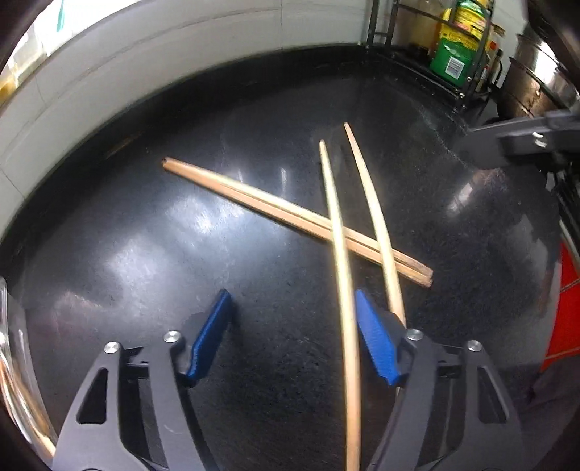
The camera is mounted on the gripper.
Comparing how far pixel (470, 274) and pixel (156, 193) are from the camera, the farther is pixel (156, 193).
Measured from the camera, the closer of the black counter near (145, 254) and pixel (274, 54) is the black counter near (145, 254).
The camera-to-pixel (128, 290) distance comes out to 4.8in.
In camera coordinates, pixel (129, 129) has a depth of 7.7in.
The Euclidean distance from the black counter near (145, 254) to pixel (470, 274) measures 9.6in.
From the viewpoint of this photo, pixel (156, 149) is 7.5in away.
